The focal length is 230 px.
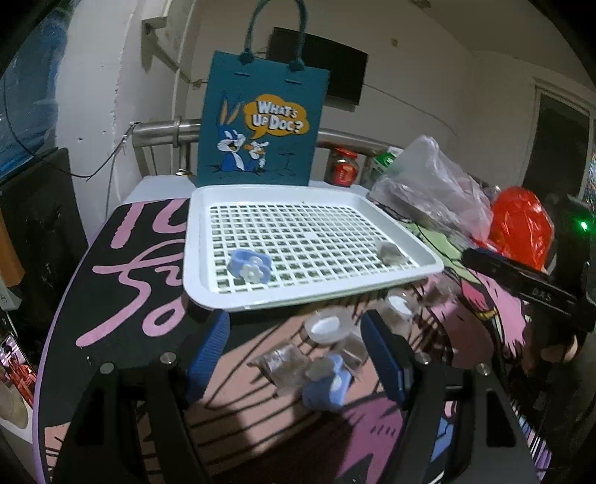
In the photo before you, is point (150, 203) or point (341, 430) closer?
point (341, 430)

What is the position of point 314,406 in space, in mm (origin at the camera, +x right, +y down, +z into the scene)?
(13, 103, 127)

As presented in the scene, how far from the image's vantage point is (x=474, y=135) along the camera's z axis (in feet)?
5.444

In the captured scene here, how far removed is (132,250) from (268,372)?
22.5cm

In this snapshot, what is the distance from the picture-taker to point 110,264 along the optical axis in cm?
20.5

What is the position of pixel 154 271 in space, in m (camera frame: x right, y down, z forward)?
(-0.154, 0.022, 0.215)

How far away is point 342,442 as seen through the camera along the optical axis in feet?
0.371

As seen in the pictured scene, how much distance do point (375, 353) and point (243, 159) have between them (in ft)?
1.518

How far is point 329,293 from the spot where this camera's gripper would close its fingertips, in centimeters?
6.7

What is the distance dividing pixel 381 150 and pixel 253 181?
0.445 m

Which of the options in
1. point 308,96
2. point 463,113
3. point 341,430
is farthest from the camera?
point 463,113

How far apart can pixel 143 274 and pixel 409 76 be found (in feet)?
7.913

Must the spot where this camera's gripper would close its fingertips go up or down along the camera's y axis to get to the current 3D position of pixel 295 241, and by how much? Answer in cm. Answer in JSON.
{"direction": "up", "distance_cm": 4.8}

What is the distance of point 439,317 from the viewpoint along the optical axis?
23.3cm

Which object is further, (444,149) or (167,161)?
(444,149)

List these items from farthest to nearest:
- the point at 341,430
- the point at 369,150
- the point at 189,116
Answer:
1. the point at 189,116
2. the point at 369,150
3. the point at 341,430

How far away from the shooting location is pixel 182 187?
0.424 meters

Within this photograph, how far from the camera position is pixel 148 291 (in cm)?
19.2

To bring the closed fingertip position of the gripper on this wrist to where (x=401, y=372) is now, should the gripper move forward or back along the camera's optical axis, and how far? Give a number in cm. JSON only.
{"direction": "back", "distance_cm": 6.3}

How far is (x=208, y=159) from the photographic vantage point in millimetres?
424

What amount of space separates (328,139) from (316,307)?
0.524m

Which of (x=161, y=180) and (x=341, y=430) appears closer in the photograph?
(x=341, y=430)

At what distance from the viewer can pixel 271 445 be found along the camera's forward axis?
10.8 cm

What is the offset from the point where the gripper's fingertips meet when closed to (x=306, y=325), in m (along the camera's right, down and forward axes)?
(0.010, 0.029, 0.061)

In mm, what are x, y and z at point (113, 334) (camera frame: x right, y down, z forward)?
(-156, 72, 141)

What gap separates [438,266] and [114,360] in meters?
0.373

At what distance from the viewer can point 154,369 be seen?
6.1 cm
